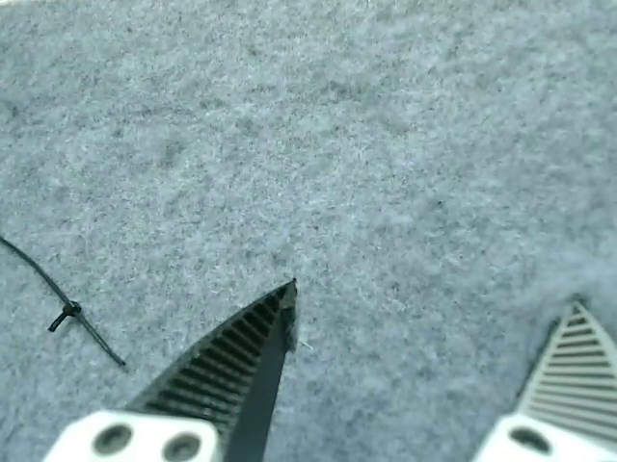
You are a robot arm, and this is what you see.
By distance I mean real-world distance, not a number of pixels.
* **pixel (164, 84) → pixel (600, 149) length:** 16.9cm
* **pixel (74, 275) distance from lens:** 18.0cm
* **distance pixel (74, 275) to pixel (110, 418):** 12.0cm
